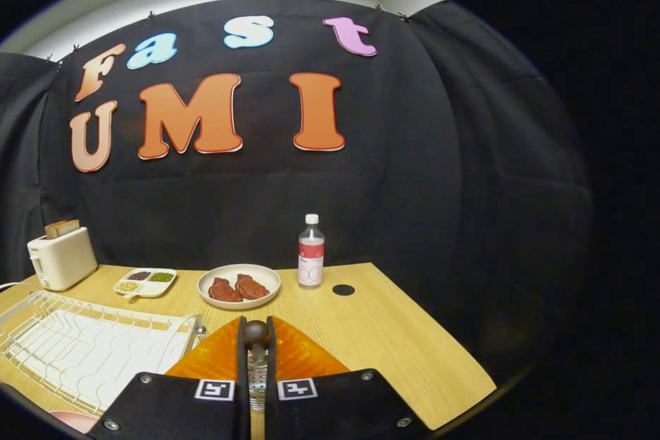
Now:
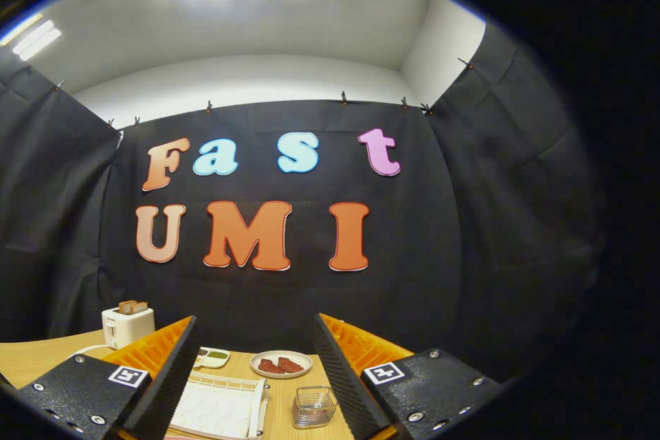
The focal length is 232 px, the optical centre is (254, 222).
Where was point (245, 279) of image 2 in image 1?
[190, 169]
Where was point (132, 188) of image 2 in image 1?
[67, 105]
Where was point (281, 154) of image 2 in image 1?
[227, 34]
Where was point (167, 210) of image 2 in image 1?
[98, 110]
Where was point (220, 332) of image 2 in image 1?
[168, 243]
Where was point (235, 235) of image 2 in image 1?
[172, 117]
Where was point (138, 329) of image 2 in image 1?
[67, 255]
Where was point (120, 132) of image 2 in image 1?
[59, 63]
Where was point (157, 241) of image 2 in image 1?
[91, 148]
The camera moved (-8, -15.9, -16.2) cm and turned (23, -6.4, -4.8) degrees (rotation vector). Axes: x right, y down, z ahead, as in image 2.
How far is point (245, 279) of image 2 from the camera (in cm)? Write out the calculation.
Same point in image 1: (190, 169)
Lens distortion: too large to triangulate
Depth: about 86.0 cm
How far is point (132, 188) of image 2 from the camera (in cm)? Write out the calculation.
Same point in image 1: (67, 105)
Lens distortion: too large to triangulate
Depth: about 111.3 cm
